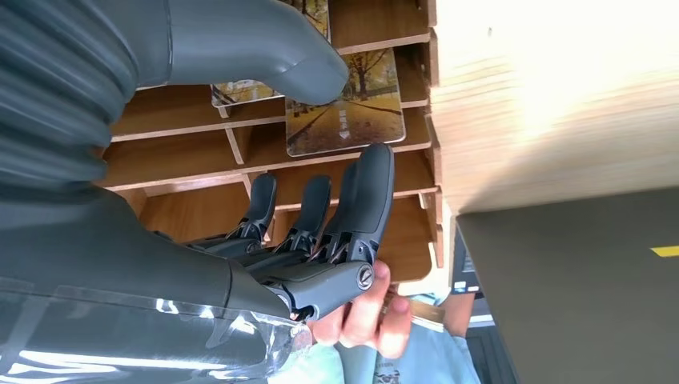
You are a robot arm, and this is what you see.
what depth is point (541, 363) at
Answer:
Roughly 9.0 inches.
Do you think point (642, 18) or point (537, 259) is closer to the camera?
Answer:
Point (642, 18).
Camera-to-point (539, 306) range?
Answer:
Roughly 10.5 inches.
